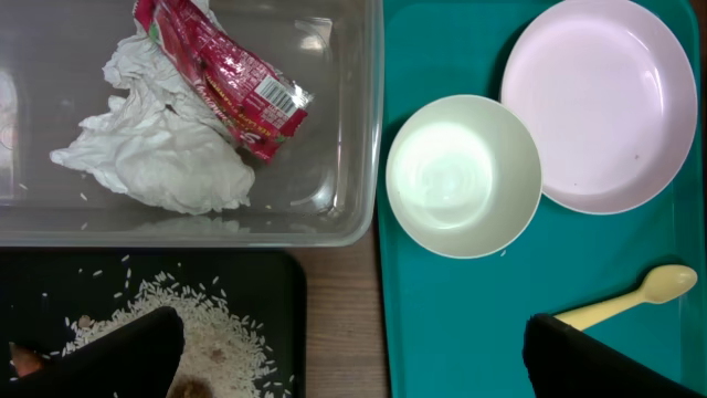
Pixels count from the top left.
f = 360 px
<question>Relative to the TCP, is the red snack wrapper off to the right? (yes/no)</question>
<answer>no</answer>
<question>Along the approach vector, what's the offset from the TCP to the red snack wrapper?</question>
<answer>approximately 20 centimeters</answer>
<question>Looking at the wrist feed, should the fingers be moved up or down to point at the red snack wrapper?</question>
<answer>up</answer>
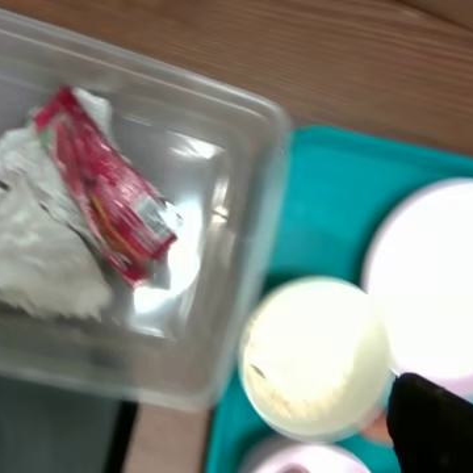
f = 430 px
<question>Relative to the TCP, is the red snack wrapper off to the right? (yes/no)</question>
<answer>no</answer>
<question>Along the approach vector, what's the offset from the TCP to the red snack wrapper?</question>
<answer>approximately 21 centimeters</answer>
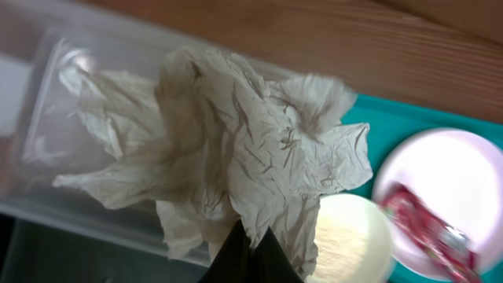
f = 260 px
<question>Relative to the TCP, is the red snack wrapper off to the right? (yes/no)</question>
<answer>yes</answer>
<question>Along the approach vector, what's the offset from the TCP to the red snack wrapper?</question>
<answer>approximately 16 centimeters</answer>
